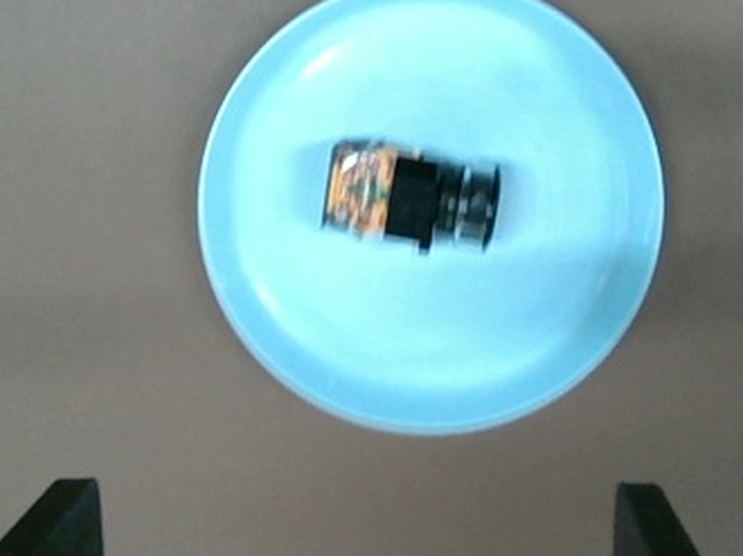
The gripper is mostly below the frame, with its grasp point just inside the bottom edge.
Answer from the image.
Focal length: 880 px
### In camera terms, does the TCP go up or down to point at the switch located at x=410, y=199?
[A] up
[B] down
A

### Moving forward 10 centimetres along where it's aimed, does the hand stay short of the switch located at x=410, y=199?
[A] No
[B] Yes
B

### How much lateral travel brings the tool tip in line with the switch located at x=410, y=199 in centimeters?
Right by 0.9 centimetres.

